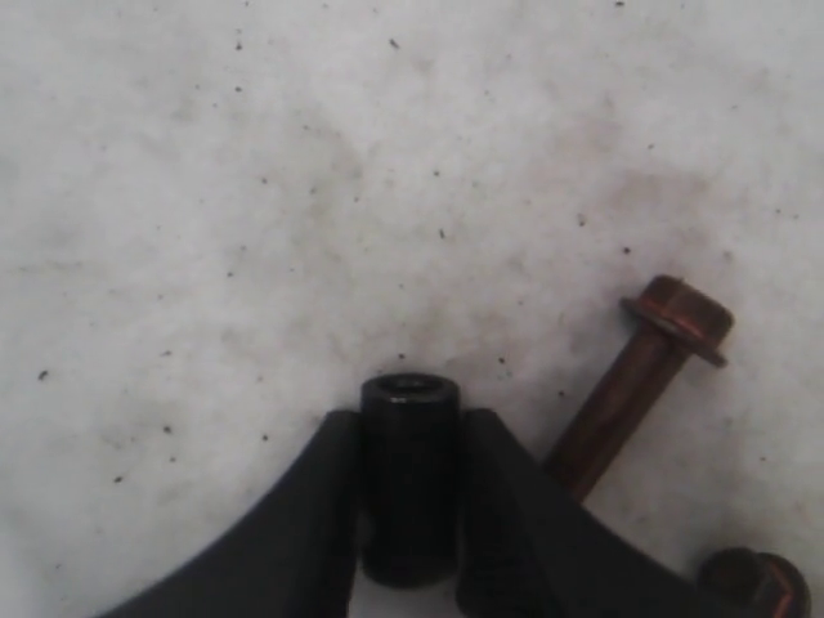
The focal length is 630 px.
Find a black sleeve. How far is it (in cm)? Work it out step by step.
Location: (410, 479)
Opposite edges: (409, 587), (411, 372)
Apparent size = sqrt((411 - 409)^2 + (587 - 372)^2) = 215 px
True size: about 3.6 cm
Distance from the camera = focal length * true size / apparent size = 630 * 3.6 / 215 = 10.5 cm
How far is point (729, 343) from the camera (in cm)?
12.6
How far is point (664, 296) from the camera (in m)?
0.113
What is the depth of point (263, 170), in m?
0.119
